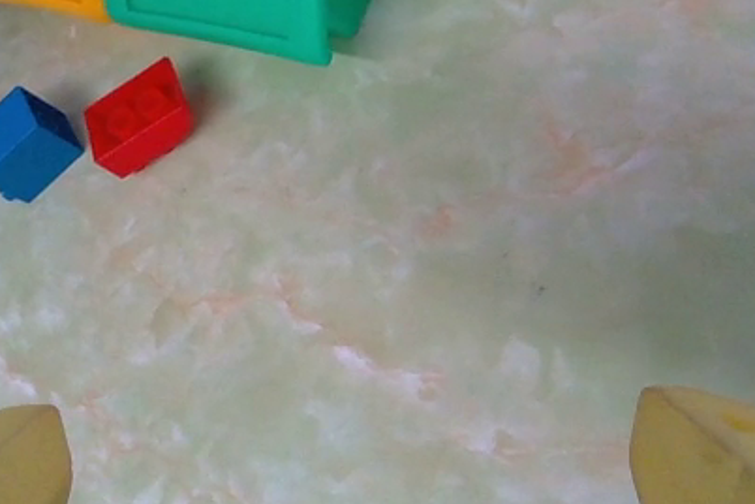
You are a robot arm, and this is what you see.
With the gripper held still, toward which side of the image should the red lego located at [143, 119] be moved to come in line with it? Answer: right
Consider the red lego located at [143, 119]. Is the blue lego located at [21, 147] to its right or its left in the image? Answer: left
